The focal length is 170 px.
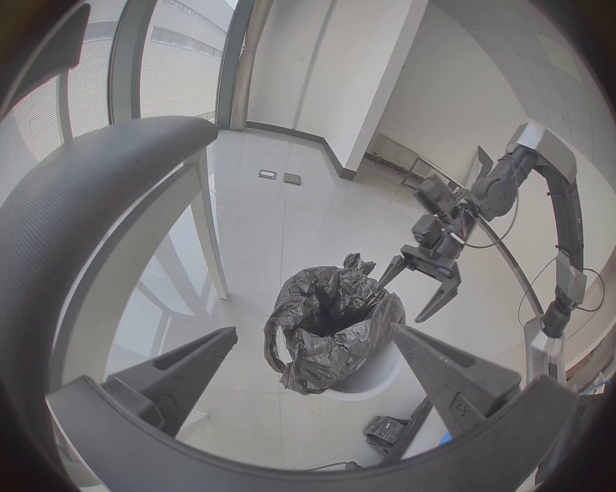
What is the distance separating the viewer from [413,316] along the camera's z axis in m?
0.643

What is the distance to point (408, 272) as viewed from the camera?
81.0cm
